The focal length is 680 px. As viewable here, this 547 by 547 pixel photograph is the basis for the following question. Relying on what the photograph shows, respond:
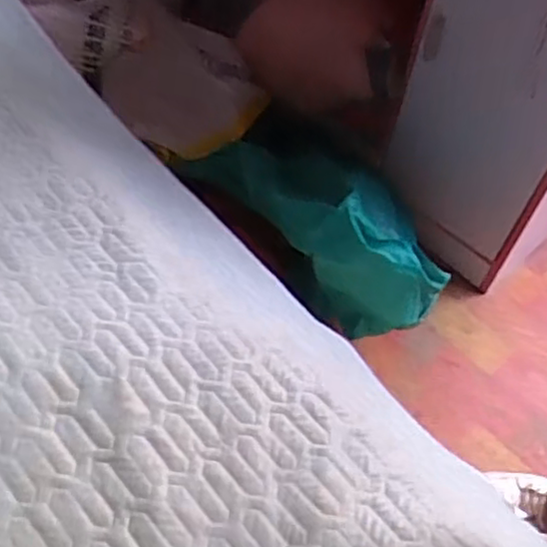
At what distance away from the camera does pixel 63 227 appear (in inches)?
33.87

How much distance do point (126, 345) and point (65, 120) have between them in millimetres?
454

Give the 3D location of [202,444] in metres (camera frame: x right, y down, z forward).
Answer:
(-0.075, 0.179, 0.684)

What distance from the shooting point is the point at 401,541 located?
64.1 cm

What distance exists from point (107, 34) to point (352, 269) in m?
0.679

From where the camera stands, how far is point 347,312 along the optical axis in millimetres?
1114

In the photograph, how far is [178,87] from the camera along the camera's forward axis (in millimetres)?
1382

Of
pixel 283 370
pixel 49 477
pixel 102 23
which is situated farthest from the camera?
pixel 102 23

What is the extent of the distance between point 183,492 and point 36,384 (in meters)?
0.195

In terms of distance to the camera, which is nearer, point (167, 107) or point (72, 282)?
point (72, 282)

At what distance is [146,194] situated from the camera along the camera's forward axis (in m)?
0.972

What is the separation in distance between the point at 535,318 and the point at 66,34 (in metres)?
1.043

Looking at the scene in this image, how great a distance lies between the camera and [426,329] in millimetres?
1277

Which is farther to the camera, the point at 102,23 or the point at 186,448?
the point at 102,23

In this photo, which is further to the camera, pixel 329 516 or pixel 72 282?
pixel 72 282

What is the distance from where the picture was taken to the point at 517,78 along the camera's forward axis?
1.233 m

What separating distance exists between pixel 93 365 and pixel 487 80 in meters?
0.863

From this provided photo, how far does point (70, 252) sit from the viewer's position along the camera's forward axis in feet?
2.732

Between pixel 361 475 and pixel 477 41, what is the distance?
2.536 feet

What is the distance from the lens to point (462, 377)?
1258 millimetres

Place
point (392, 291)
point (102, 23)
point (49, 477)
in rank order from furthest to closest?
point (102, 23) → point (392, 291) → point (49, 477)

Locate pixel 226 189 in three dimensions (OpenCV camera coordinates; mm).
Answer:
(-81, -134, 1151)

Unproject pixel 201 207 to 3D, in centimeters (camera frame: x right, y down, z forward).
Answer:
(-11.2, -9.6, 104.9)
